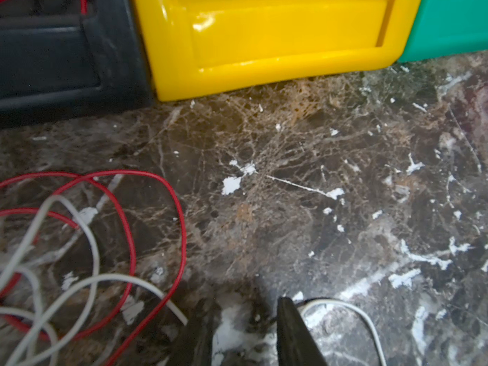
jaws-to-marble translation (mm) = right by 82, then up by 22, then forward by 55
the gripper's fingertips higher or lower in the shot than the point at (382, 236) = lower
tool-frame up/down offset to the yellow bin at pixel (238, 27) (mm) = up by 95
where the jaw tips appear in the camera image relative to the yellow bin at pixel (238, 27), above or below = below
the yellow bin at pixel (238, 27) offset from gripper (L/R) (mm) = left by 2
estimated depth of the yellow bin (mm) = 87
